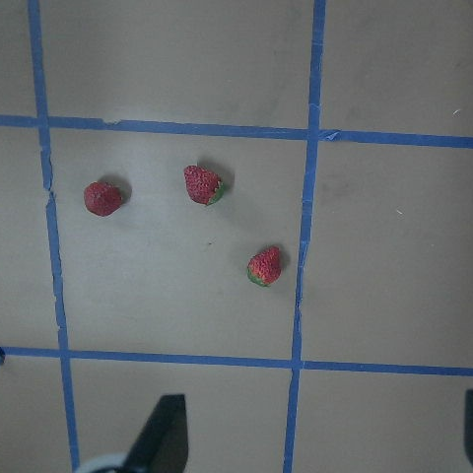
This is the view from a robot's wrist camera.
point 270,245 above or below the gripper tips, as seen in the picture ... above
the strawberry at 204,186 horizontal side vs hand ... left
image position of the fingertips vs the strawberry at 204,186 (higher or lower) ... lower
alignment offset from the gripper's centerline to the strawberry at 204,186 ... left by 8.8 cm, up by 7.7 cm
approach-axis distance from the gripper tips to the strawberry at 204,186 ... 24.6 cm
